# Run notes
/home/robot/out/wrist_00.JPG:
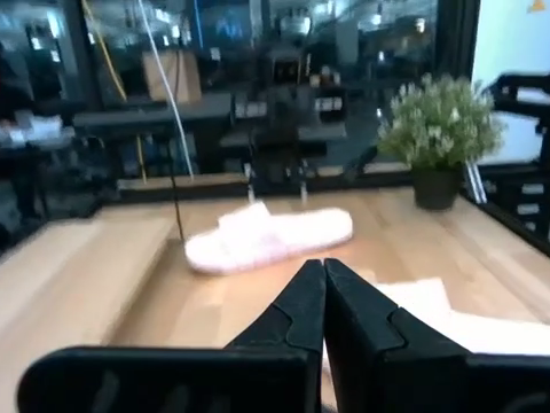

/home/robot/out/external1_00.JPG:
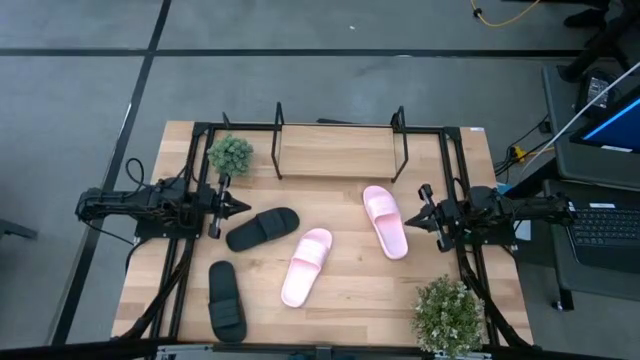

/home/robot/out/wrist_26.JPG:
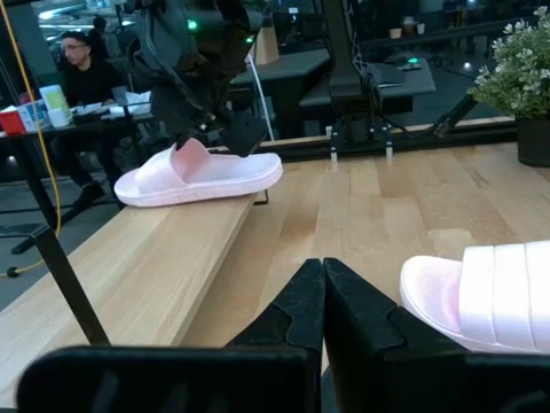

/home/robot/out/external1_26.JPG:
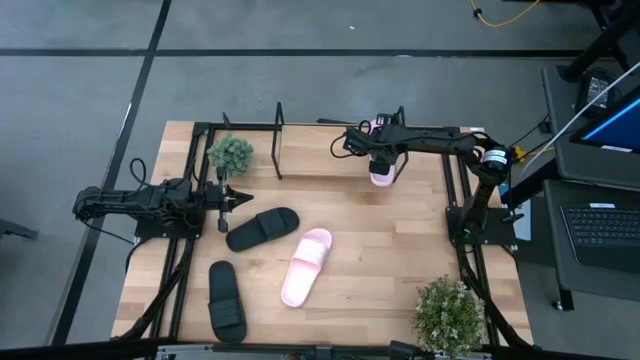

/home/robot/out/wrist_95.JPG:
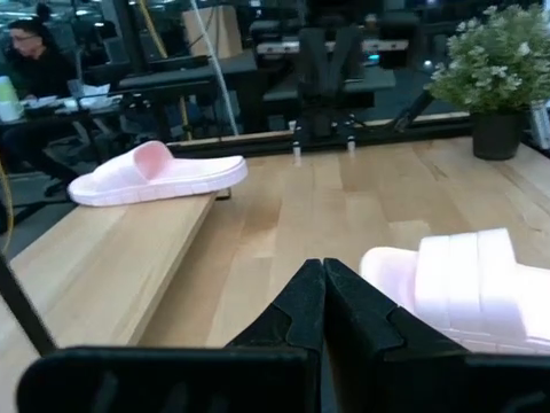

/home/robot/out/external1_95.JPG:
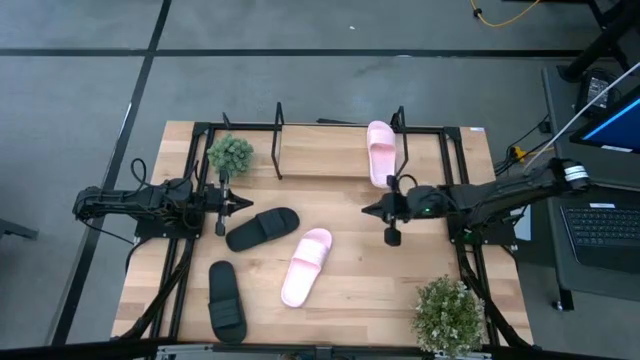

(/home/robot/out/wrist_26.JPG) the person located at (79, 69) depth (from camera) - 2405 millimeters
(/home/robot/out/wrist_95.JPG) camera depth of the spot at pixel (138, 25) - 1131 millimeters
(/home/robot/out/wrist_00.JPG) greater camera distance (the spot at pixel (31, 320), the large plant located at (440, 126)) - The large plant located at (440, 126)
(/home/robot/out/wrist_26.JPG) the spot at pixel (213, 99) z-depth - 416 millimeters
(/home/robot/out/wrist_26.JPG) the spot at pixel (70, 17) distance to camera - 3117 millimeters
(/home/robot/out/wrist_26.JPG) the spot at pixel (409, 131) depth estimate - 776 millimeters
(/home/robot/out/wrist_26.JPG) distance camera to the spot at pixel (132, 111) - 2111 millimeters
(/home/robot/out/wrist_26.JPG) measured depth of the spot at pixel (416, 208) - 528 millimeters
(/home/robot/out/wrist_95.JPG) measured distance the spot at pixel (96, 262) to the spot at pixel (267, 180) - 339 millimeters
